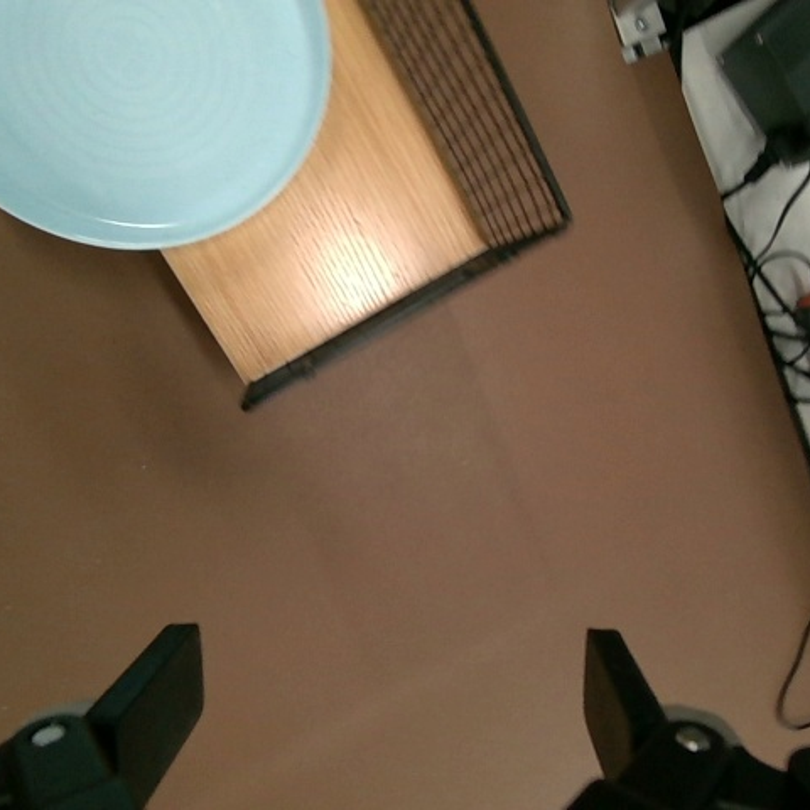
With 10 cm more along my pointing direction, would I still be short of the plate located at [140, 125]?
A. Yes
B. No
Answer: A.
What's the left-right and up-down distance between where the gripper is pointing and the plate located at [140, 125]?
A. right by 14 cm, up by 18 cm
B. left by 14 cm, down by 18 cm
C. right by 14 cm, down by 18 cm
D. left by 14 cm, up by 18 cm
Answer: D.
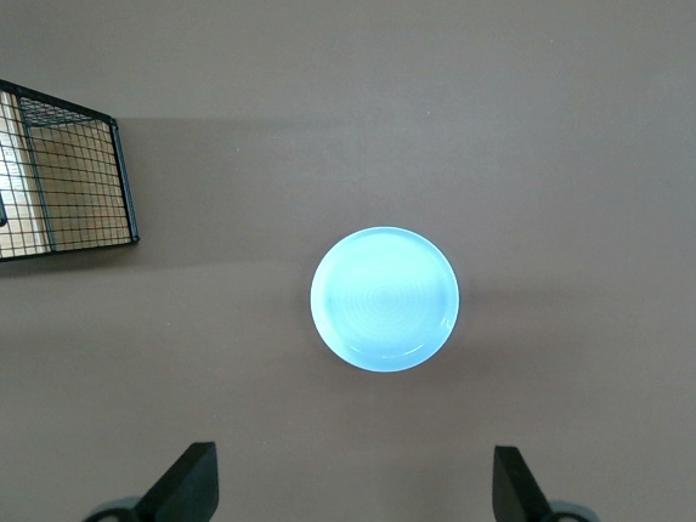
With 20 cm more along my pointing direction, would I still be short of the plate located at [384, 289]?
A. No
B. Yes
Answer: B.
